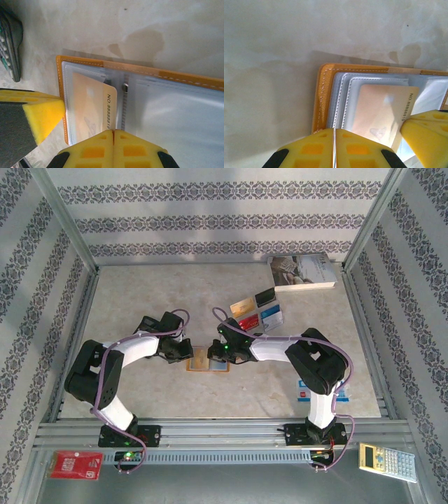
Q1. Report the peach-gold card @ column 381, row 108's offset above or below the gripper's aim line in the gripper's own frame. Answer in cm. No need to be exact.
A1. up 1

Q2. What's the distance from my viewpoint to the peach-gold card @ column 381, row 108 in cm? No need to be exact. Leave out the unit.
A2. 10

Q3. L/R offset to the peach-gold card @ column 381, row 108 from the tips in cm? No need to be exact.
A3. right 3

